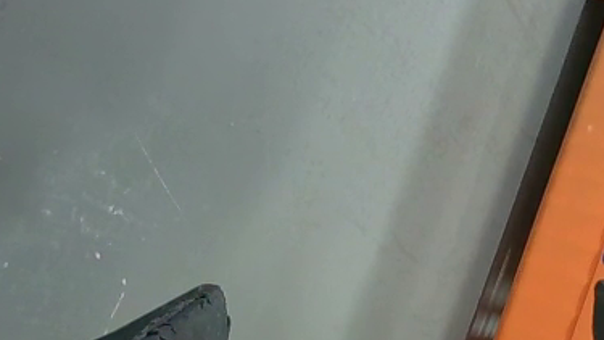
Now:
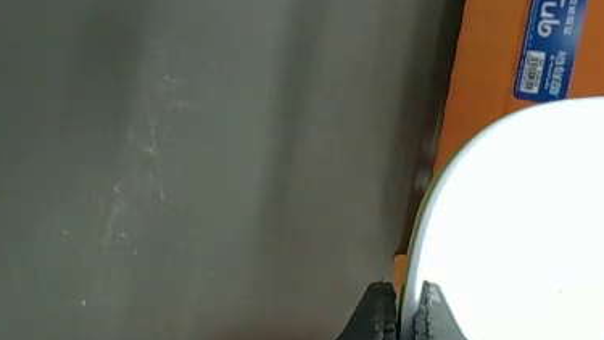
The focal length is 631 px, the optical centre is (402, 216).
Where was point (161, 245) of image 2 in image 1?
out of view
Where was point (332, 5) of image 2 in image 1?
[447, 149]
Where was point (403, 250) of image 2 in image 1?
out of view
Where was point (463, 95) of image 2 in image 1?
[545, 252]
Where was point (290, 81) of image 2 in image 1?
[399, 214]
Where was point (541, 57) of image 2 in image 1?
out of view
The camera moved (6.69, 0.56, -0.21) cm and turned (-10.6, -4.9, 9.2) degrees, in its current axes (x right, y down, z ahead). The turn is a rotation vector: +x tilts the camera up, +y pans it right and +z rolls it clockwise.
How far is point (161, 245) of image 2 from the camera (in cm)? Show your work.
Same point in image 1: out of view, so can't triangulate
Estimated depth ≈ 25.0 cm
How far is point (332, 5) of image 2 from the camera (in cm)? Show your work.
Same point in image 1: (447, 149)
Lens distortion: small
Corrected for the turn = (447, 149) rotated by (10.6, 4.9, -9.2) degrees = (483, 15)
Shift in x = 483 − 332 = 151 px
Pixels from centre = 483 − 402 = 81 px
Depth = (focal length × move right − pixels from centre × move ahead) ÷ shift = (631 × 6.69 − 81 × (-0.21)) ÷ 151 = (4221.39 − (-17.01)) ÷ 151 = 4238.4 ÷ 151 = 28.1 cm
